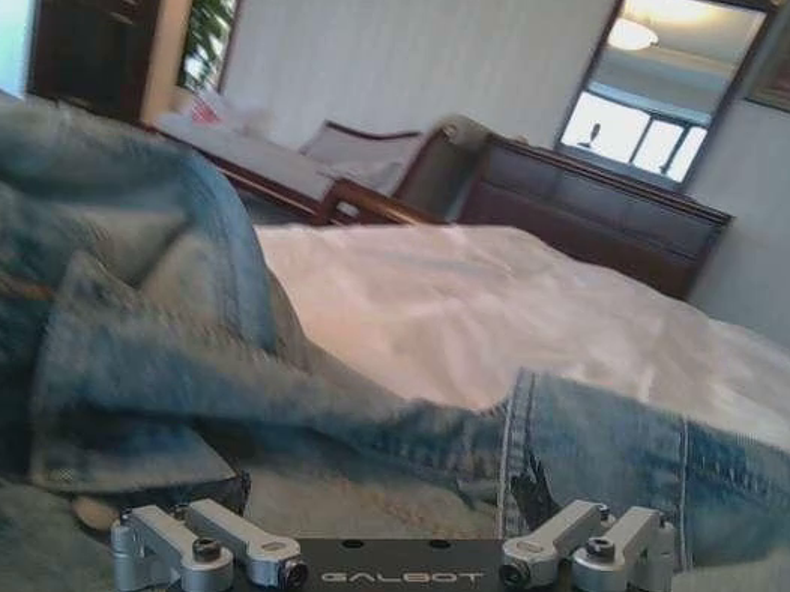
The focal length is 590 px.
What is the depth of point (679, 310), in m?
1.191
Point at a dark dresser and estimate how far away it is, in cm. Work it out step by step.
Position in the image: (646, 232)
Edge pixels: (475, 175), (707, 256)
Span in the image = sqrt((707 - 475)^2 + (256 - 175)^2) = 246 px
True span: about 112.2 cm
Depth = focal length * true span / span in the image = 590 * 112.2 / 246 = 269.1 cm
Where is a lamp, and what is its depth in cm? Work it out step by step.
Position in the image: (628, 33)
Edge pixels: (612, 30), (653, 43)
Span in the image = sqrt((653 - 612)^2 + (43 - 30)^2) = 43 px
True span: about 21.2 cm
Depth = focal length * true span / span in the image = 590 * 21.2 / 43 = 290.9 cm
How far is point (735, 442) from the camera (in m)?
0.268
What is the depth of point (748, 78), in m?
2.735
